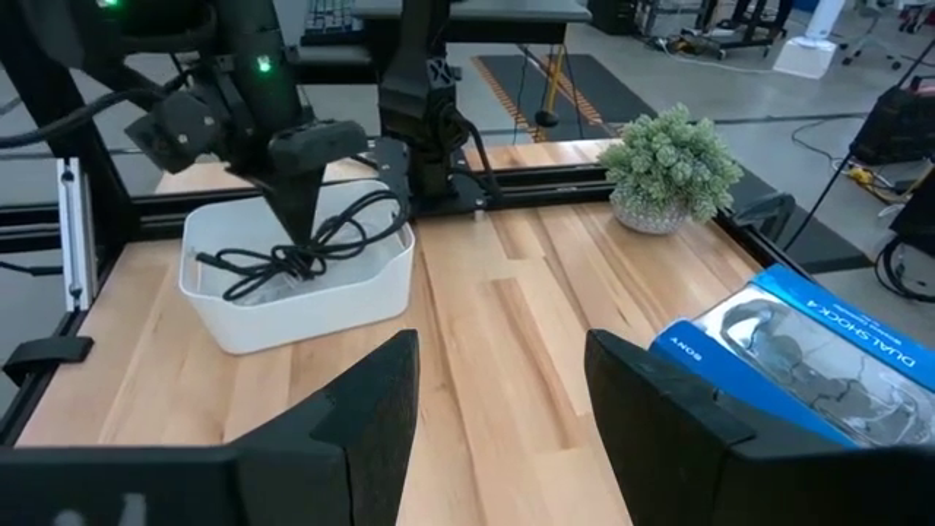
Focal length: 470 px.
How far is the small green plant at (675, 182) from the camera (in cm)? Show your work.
Physical size: about 13.8 cm
Opposite edges: (637, 120), (700, 221)
Apparent size = sqrt((700 - 637)^2 + (221 - 120)^2) = 119 px
Distance = focal length * physical size / apparent size = 470 * 13.8 / 119 = 54.5 cm
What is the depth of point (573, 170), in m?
0.673
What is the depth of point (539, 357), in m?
0.438
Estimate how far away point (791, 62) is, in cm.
379.4
